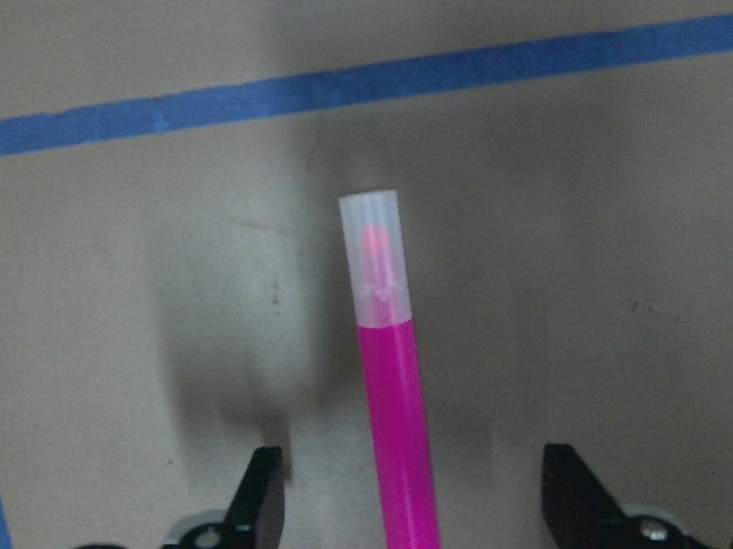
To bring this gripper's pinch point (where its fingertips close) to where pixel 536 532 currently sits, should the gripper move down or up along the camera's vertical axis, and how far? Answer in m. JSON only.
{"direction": "down", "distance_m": 0.020}

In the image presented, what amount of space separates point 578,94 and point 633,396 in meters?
0.089

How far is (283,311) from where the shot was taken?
152mm

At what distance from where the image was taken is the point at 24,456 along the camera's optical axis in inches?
6.12

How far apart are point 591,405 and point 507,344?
31mm

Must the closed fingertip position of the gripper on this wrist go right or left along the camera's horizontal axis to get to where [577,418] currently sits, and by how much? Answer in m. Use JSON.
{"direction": "right", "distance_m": 0.049}

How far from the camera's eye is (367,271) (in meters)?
0.145

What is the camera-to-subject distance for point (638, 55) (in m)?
0.146

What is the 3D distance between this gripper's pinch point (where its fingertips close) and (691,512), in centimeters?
8.7

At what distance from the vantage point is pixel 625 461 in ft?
0.521

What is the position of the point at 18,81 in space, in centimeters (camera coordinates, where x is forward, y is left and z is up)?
(14.4, 9.6, 5.3)

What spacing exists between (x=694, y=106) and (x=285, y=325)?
0.428 ft

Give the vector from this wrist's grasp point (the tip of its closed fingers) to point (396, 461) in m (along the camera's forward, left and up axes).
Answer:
(-0.013, 0.005, 0.006)

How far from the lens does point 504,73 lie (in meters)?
0.146

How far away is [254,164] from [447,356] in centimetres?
7.7

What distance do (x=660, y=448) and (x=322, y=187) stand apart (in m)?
0.127

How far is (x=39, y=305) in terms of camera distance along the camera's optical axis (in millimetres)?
151

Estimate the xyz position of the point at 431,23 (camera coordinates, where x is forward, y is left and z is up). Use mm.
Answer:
(144, -17, 69)

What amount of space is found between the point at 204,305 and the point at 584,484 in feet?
0.359

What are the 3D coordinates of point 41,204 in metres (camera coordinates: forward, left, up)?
(0.148, 0.091, 0.020)

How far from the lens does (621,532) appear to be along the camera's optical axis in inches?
4.26

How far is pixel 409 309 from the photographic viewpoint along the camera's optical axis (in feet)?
0.486
